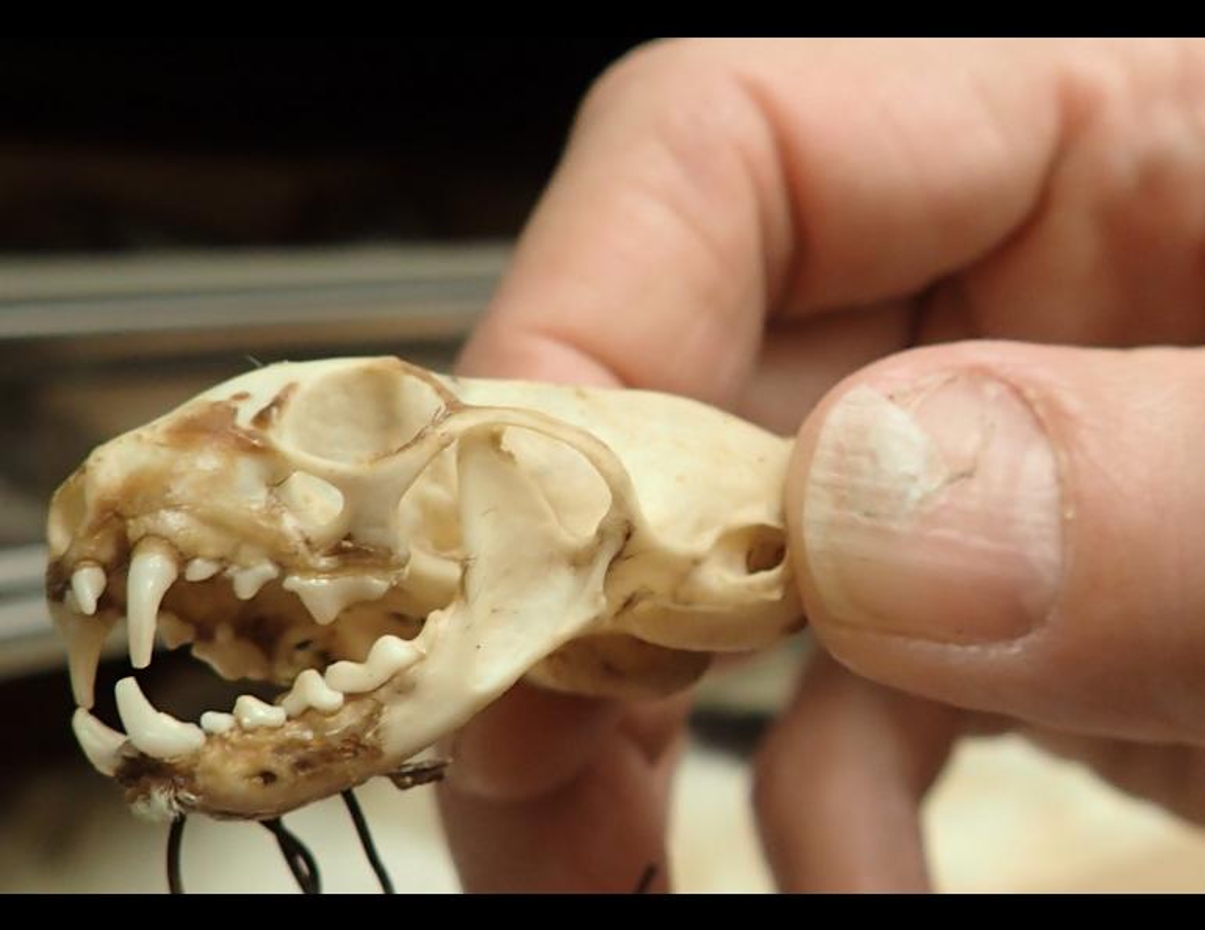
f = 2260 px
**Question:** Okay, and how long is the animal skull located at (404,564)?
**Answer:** 4.5cm

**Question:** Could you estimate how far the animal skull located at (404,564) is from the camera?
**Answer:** 13.9cm

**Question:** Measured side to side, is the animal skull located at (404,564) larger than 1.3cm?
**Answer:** Yep

